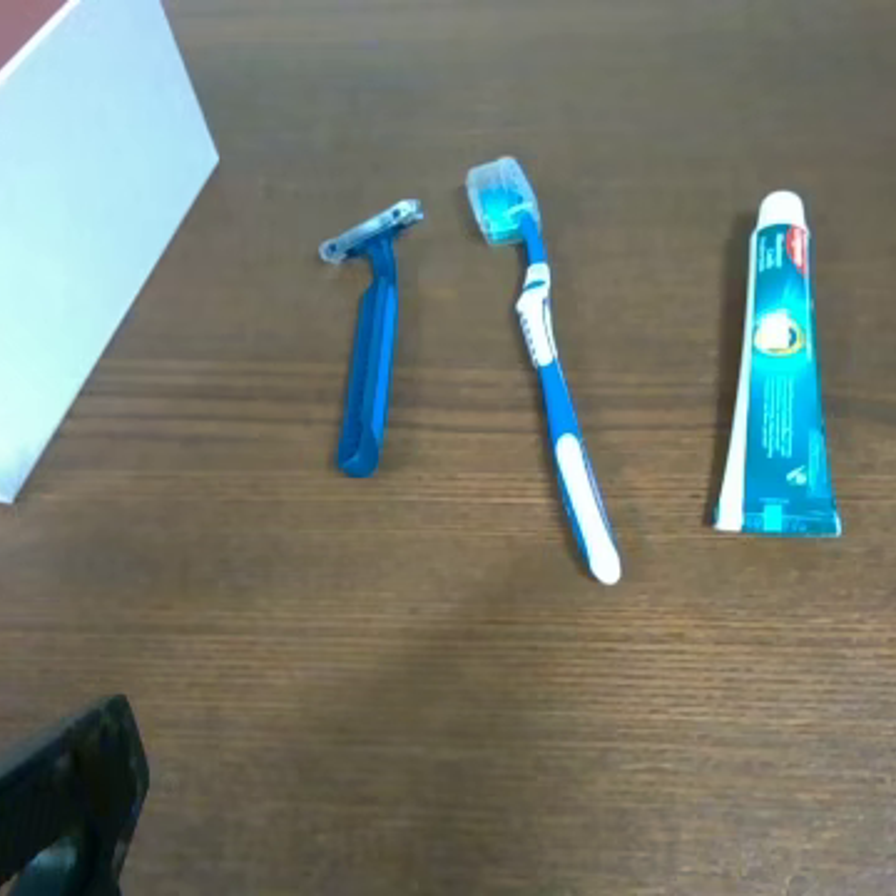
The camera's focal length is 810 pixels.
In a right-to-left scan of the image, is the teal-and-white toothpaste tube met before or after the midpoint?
before
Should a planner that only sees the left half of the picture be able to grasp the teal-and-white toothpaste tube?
no
